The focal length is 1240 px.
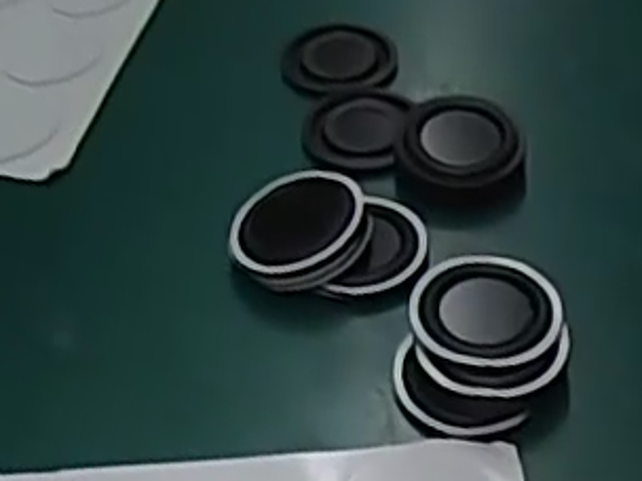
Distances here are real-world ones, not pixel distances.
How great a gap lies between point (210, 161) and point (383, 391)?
105 millimetres

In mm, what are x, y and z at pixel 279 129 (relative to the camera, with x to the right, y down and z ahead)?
(-13, -36, 400)

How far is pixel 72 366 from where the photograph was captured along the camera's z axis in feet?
1.104

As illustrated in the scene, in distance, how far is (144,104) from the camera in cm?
41.4

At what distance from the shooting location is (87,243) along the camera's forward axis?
1.211 ft

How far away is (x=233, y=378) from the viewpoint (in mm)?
332

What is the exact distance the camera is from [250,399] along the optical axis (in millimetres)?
327

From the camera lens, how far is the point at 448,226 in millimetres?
368

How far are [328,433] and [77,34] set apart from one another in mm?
199

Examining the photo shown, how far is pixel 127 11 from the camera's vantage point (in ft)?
1.484

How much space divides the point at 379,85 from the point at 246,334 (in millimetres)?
112

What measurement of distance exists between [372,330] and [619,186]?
0.091 m

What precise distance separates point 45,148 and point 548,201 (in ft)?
0.522

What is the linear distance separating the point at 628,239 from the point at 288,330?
102 mm

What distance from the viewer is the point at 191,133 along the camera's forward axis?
1.315ft

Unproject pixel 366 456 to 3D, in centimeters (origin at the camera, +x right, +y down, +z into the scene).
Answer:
(1.1, 5.4, 31.1)

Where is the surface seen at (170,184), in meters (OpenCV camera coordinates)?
(-0.046, -0.017, 0.380)

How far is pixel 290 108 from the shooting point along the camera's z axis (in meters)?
0.408

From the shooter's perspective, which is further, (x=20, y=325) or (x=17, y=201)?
(x=17, y=201)

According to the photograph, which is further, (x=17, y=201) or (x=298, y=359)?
(x=17, y=201)
